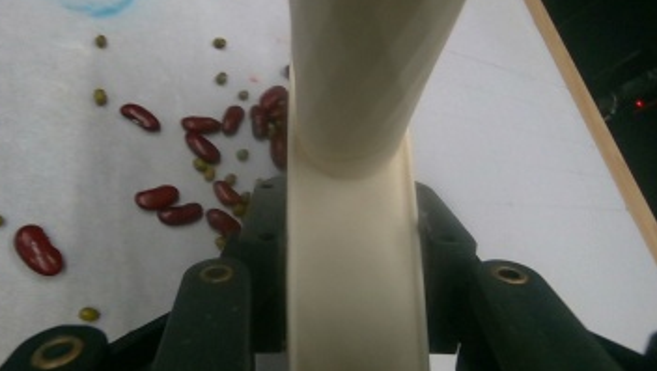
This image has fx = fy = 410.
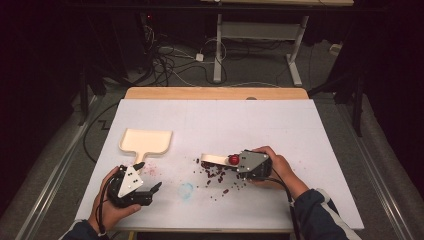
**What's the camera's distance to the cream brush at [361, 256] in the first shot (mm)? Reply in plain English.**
Looks like 83 millimetres.

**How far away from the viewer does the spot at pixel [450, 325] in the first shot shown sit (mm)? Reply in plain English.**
It's about 81 millimetres away.

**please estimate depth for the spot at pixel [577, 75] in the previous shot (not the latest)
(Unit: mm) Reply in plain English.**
The spot at pixel [577, 75] in the previous shot (not the latest) sits about 464 millimetres away.

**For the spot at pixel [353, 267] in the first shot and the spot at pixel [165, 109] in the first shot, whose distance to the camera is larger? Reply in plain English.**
I think the spot at pixel [165, 109] in the first shot.

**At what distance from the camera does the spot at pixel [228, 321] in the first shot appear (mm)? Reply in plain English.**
Roughly 59 millimetres from the viewpoint.

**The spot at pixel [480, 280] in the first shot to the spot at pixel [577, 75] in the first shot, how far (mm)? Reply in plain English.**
They're about 484 millimetres apart.

